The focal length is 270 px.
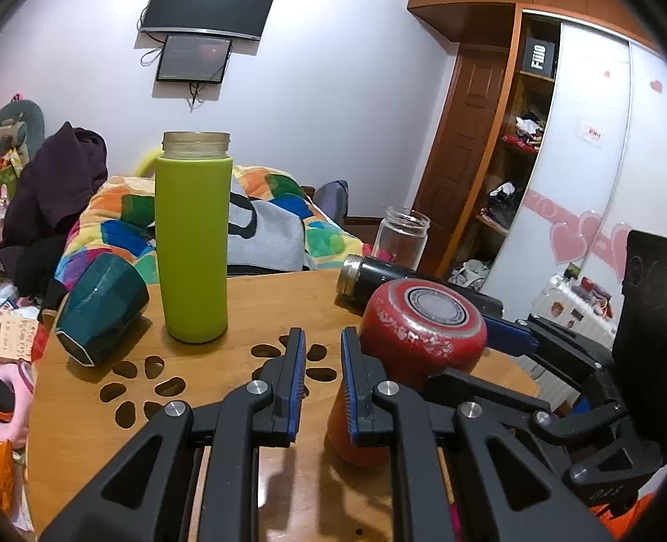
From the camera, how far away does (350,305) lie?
33.5 centimetres

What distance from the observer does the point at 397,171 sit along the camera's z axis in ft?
7.589

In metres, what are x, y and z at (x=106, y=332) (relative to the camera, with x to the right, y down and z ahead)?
(-0.178, 0.050, 0.154)

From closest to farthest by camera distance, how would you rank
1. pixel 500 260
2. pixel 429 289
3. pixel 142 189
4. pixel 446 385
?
pixel 446 385
pixel 429 289
pixel 142 189
pixel 500 260

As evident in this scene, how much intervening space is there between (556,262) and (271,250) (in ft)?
4.374

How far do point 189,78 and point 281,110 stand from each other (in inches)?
25.37

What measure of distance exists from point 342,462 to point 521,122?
1.826 meters

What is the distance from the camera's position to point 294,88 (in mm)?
1460

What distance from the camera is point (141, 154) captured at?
47.14 inches

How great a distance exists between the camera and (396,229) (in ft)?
1.104

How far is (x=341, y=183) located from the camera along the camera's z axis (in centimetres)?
186.0

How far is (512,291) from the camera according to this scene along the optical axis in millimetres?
1239

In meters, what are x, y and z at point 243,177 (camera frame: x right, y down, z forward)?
(-0.322, -0.335, 0.898)

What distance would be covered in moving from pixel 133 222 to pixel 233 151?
45.26 inches

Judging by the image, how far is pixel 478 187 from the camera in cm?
131.4

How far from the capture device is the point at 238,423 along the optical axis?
0.062 m

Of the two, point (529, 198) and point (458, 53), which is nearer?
point (529, 198)

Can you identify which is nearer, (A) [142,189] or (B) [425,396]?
(B) [425,396]

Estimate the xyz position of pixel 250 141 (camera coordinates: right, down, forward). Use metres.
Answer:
(-0.525, -0.828, 1.532)

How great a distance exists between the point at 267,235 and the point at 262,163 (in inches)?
53.09

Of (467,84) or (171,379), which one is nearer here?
(171,379)

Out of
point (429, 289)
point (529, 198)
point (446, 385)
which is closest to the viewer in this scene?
point (446, 385)

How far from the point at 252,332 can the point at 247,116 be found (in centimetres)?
161.7
